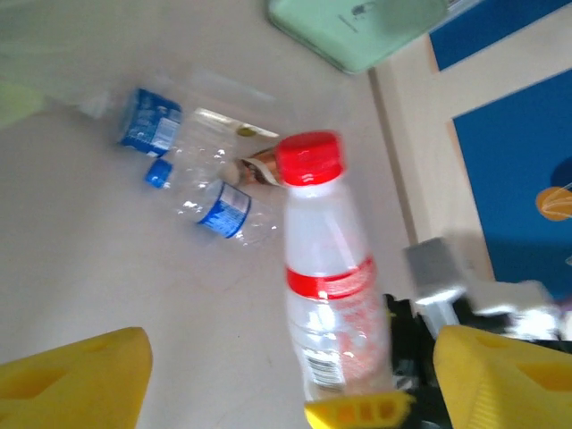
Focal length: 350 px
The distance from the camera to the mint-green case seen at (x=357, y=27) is 62cm.
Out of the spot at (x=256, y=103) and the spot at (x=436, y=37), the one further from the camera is the spot at (x=436, y=37).
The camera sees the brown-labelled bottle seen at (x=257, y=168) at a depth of 45cm.
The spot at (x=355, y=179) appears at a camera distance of 67cm.
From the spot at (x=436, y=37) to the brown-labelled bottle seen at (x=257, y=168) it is 60cm.
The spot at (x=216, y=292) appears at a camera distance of 41cm.
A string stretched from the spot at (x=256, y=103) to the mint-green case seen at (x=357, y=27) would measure 28cm.
